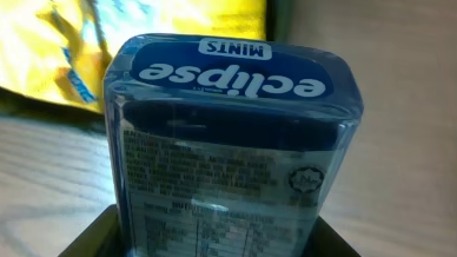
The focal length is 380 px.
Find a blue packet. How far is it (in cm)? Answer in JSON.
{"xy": [234, 111], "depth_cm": 5.4}
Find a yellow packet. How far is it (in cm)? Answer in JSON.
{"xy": [42, 54], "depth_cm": 15.8}
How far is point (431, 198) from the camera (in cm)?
23.1
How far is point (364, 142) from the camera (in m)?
0.23
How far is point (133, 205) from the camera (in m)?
0.07
